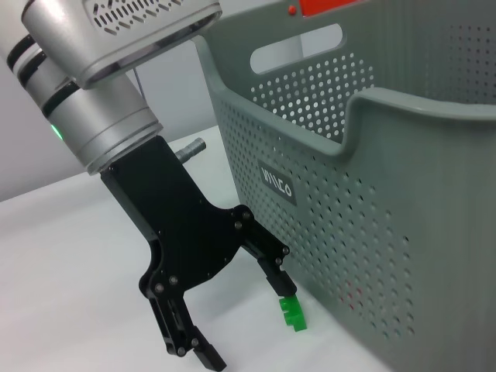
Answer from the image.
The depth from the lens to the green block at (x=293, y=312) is 345 millimetres.
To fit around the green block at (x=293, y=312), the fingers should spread 14 millimetres.
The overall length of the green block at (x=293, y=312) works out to 25 millimetres.
